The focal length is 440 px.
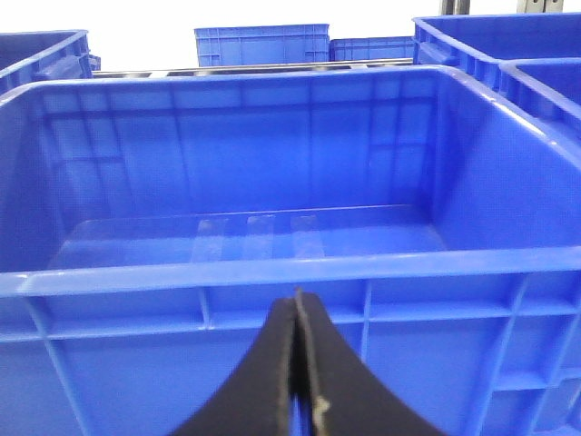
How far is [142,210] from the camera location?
0.485 meters

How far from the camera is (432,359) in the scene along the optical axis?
0.199m

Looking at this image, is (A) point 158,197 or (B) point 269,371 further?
(A) point 158,197

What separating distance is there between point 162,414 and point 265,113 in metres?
0.292

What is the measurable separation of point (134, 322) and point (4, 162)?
26.9 cm

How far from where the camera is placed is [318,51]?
1.139m

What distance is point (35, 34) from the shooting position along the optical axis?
0.654 m

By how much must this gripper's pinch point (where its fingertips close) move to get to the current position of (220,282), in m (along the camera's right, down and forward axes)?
(-0.028, -0.004, 0.050)

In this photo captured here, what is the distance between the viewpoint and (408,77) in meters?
0.421

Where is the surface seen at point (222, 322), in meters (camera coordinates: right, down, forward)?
(-0.029, 0.047, 0.183)

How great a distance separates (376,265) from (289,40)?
1060mm

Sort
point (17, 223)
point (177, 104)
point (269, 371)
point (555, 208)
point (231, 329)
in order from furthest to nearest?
point (177, 104), point (17, 223), point (555, 208), point (231, 329), point (269, 371)

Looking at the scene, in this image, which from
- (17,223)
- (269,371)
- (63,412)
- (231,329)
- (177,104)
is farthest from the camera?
(177,104)

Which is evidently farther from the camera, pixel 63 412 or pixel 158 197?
pixel 158 197

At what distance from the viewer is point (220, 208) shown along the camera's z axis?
0.485 metres

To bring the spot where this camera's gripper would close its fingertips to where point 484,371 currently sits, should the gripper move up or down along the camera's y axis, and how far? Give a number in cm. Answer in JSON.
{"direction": "down", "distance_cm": 4.1}

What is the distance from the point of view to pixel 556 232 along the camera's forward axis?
26.2 centimetres

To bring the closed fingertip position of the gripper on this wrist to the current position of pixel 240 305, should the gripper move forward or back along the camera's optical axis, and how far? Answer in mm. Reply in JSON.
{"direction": "forward", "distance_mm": 65}

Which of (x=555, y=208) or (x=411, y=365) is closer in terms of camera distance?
(x=411, y=365)

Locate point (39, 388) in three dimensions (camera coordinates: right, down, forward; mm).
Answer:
(-114, 81, 201)

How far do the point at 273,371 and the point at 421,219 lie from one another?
0.409m

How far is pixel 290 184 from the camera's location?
473 millimetres

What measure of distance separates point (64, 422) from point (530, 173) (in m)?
0.296

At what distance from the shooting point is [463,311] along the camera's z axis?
181 mm

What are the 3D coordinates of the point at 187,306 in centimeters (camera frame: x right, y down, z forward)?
(-4.3, 4.0, 18.1)

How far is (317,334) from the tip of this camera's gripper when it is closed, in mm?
27

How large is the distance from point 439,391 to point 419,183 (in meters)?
0.291
